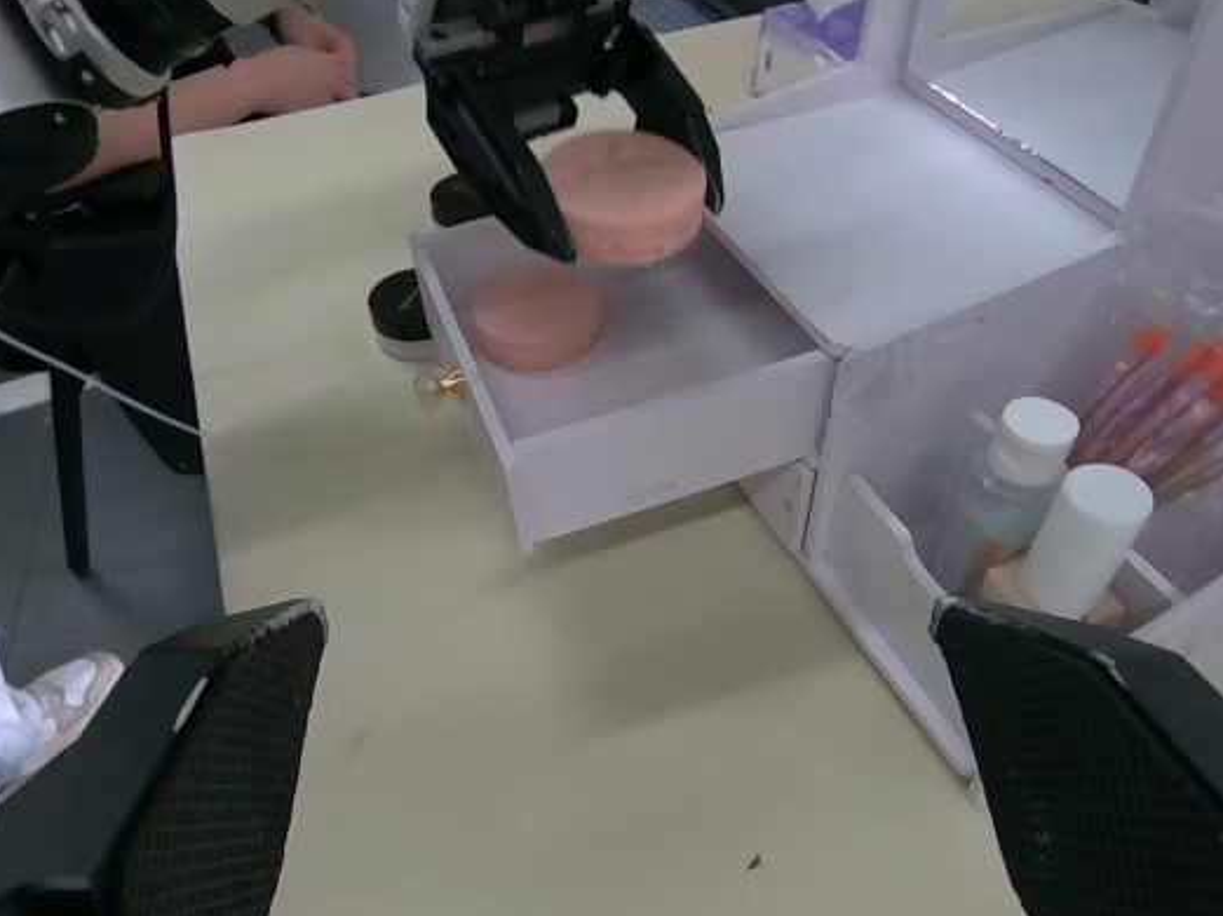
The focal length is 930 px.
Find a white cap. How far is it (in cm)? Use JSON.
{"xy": [1102, 508], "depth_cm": 25.5}
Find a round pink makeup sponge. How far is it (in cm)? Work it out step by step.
Position in the image: (627, 186)
Endpoints: (557, 197), (703, 197)
Size in the image = 703 - 557 = 146 px
Real size: about 4.6 cm
Distance from the camera = focal length * real size / size in the image = 930 * 4.6 / 146 = 29.3 cm
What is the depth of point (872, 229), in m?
0.344
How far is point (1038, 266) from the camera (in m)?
0.316
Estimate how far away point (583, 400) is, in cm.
36.2
